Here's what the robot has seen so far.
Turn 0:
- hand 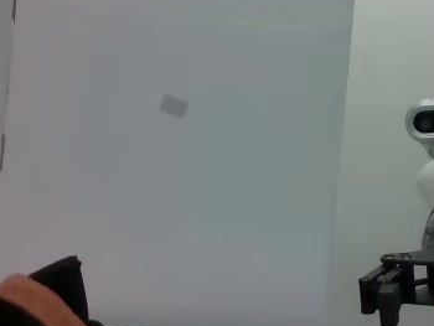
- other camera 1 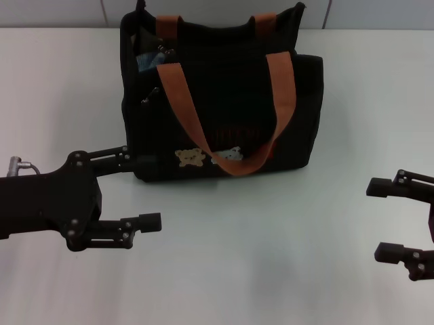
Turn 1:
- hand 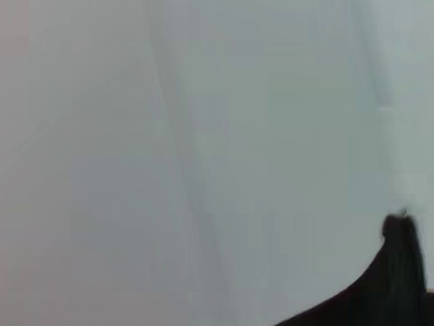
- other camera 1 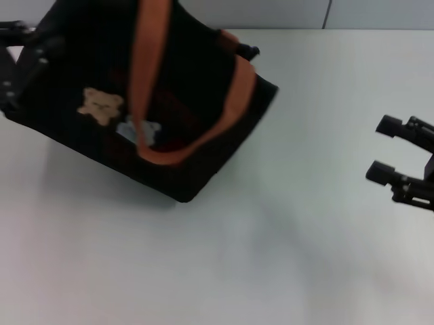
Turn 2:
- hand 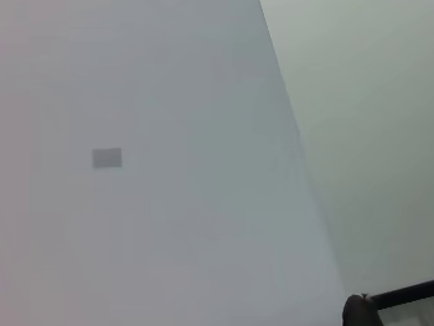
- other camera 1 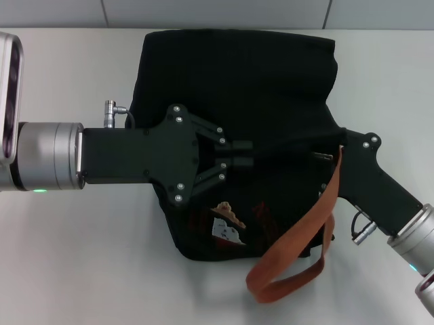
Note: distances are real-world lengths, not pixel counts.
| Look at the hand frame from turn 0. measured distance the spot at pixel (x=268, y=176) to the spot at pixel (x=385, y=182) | 1470 mm. |
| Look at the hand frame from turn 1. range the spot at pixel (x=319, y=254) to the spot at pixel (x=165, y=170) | 259 mm. |
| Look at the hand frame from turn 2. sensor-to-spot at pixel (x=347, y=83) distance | 2211 mm. |
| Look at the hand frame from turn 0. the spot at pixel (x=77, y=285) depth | 381 mm. |
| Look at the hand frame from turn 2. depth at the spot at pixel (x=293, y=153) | 806 mm. |
